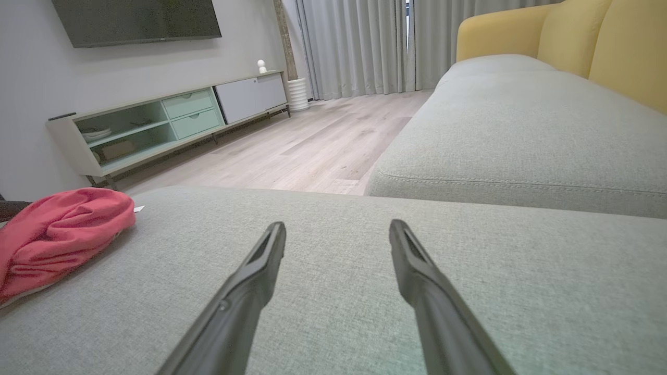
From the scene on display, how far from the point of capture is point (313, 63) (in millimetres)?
3536

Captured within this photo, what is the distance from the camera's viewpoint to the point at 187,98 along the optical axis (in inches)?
74.25

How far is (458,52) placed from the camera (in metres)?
2.18

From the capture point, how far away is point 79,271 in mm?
255

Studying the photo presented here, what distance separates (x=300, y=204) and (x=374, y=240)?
0.419ft

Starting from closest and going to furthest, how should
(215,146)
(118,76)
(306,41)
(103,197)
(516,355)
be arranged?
(516,355) < (103,197) < (118,76) < (215,146) < (306,41)

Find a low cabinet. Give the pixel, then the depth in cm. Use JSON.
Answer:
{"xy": [157, 130], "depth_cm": 188.4}

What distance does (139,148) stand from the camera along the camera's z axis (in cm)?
181.7

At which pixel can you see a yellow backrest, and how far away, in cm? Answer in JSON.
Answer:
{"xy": [605, 47], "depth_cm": 85.9}

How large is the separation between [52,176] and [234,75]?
1748 millimetres

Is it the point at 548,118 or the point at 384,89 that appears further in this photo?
the point at 384,89

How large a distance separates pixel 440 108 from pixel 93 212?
744 millimetres

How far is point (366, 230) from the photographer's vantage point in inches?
9.49

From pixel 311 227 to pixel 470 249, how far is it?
0.470ft

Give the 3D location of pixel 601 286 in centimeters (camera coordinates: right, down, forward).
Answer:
(16.4, 4.8, 15.0)

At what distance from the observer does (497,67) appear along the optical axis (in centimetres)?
132.7

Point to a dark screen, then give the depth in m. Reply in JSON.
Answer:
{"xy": [135, 21], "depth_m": 1.730}

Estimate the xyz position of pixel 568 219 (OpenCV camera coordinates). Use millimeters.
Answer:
(210, 10, 224)

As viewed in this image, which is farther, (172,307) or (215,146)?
(215,146)

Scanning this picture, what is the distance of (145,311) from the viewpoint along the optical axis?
0.19 metres
